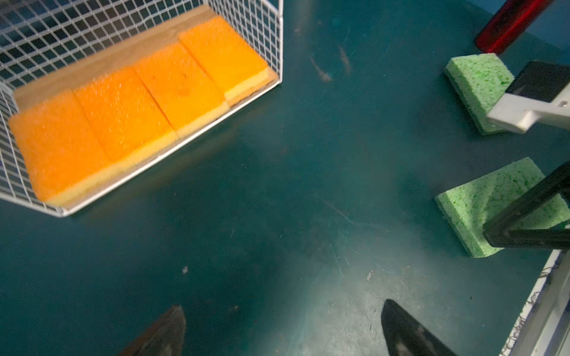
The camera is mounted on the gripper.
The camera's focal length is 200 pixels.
In camera coordinates, the green sponge at <476, 200> has a depth of 211 millimetres.
Compared with the jaws, the green sponge at <476, 200> is off to the right.
